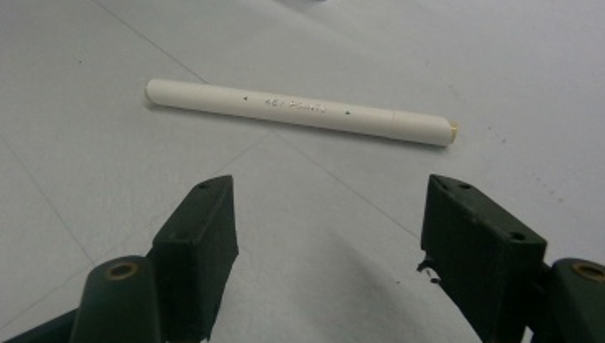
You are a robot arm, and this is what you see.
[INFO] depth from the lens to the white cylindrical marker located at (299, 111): 6.5 in
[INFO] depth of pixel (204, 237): 2.8 in
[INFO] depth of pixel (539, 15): 9.2 in
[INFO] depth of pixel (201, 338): 2.8 in
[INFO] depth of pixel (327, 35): 8.7 in
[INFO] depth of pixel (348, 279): 5.1 in
